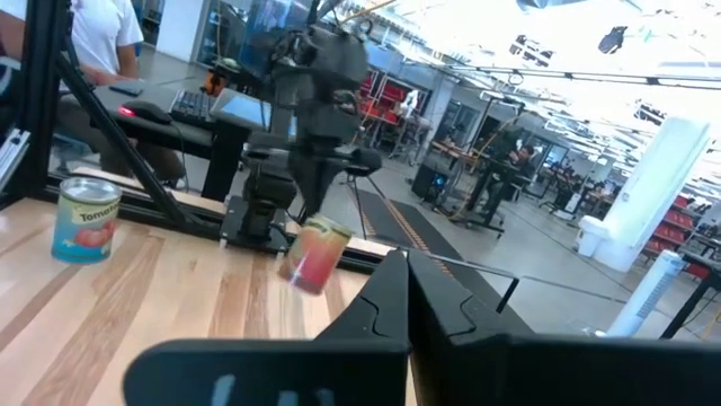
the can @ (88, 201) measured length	0.117 m
